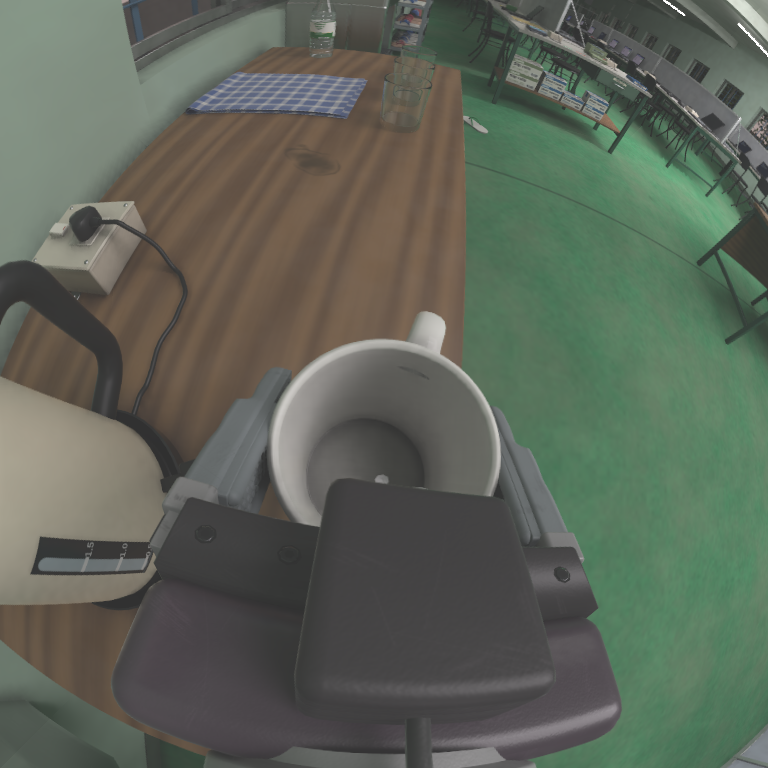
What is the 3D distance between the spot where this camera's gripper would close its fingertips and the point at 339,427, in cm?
5.4

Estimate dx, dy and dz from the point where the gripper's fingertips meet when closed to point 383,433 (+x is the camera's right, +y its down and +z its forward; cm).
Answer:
(0.0, 1.6, 4.8)

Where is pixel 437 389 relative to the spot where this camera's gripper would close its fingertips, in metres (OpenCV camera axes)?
(0.022, -0.011, -0.015)

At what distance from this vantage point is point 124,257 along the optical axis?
1.062 ft

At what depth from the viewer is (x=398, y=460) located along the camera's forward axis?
201 mm

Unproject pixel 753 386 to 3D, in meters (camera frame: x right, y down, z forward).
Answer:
(2.675, 0.018, 1.537)

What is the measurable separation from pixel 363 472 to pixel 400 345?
0.10 m

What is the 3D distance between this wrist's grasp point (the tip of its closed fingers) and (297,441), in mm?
40

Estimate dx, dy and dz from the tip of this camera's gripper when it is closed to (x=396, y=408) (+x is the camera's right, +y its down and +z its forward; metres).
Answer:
(0.007, -0.001, 0.025)

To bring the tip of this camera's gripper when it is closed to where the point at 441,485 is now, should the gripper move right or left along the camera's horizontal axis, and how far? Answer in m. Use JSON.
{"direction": "right", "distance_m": 0.028}

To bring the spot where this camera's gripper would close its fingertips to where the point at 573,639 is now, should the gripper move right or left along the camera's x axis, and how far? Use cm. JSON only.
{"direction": "right", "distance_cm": 3.8}

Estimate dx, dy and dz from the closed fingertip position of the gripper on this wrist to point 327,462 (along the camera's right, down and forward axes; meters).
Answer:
(-0.032, 0.031, 0.037)

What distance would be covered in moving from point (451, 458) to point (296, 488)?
7.0 cm

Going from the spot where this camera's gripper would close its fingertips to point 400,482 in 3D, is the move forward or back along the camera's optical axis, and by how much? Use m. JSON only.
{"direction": "forward", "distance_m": 0.039}

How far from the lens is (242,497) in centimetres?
8.7

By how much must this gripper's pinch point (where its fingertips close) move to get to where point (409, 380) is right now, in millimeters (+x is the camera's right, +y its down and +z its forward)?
(11, -15, -9)

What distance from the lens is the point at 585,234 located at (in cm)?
164.9

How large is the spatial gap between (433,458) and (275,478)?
0.10 m

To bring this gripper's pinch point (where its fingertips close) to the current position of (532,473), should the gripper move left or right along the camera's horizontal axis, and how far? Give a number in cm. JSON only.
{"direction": "right", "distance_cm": 5.3}

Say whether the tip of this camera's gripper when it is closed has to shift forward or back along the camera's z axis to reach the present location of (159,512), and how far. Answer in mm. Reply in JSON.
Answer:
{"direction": "forward", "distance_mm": 51}
